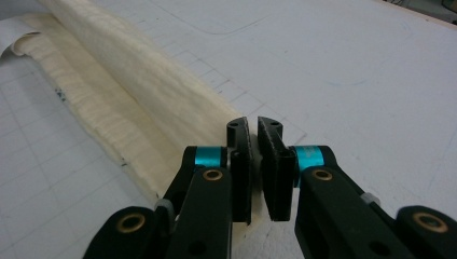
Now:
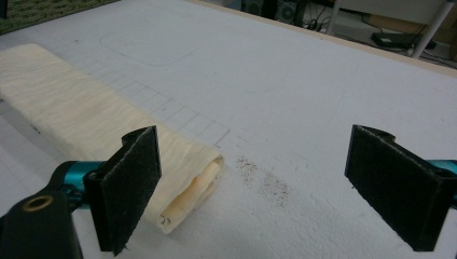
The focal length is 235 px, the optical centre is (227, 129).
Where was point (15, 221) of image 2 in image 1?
on the gripper
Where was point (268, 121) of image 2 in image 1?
[360, 129]
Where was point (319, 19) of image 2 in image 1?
[388, 0]
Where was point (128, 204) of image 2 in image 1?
on the gripper
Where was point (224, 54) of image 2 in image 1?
[298, 28]
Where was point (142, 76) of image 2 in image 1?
[195, 44]
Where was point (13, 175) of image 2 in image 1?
[34, 154]
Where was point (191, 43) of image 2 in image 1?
[256, 10]
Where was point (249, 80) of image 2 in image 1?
[331, 67]
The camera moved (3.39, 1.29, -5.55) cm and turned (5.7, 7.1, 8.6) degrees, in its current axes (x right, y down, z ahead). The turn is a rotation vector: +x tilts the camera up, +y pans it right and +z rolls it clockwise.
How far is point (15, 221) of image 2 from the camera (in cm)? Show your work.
In image 1: it moves with the camera, so can't triangulate
Depth ≈ 5.2 cm
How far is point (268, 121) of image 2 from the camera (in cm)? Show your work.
In image 1: (360, 129)
Lens distortion: small
Corrected for the turn = (360, 129) rotated by (-5.7, -7.1, -8.6) degrees = (324, 135)
Parallax in x = 324 - 268 = 56 px
Pixels from centre = 324 - 227 = 97 px
Depth = (focal length * move right - pixels from centre * move ahead) / parallax = (235 * 3.39 - 97 * (-5.55)) / 56 = (796.65 - (-538.35)) / 56 = 1335 / 56 = 23.8 cm
